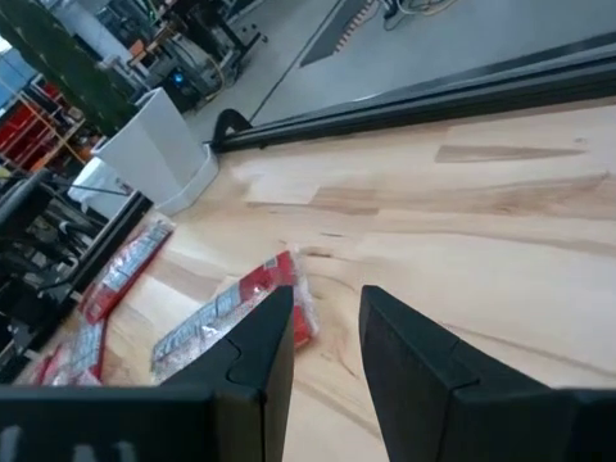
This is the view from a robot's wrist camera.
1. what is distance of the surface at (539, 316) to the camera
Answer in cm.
approximately 21.0 cm
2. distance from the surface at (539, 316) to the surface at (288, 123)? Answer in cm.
approximately 39.6 cm
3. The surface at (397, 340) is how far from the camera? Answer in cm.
approximately 7.5 cm
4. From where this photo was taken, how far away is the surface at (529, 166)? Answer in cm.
approximately 27.4 cm
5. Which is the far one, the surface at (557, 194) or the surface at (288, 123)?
the surface at (288, 123)
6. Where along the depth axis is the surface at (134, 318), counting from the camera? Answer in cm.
approximately 49.2 cm
